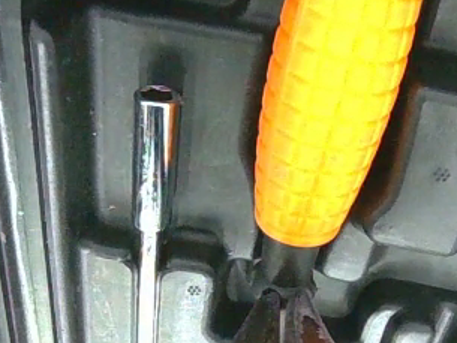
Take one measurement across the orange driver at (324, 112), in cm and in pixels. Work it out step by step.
Actual size ≈ 2.3 cm
Edges: (261, 96), (386, 129)
Size in pixels = √((386 − 261)² + (129 − 96)²) = 129 px
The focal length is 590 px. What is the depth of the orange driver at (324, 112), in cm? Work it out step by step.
Distance from the camera = focal length × actual size ÷ size in pixels = 590 × 2.3 ÷ 129 = 10.5 cm
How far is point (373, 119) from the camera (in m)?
0.102
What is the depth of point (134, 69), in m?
0.113
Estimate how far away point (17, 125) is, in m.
0.108
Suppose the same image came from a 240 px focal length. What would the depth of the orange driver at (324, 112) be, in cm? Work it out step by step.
Distance from the camera = focal length × actual size ÷ size in pixels = 240 × 2.3 ÷ 129 = 4.3 cm
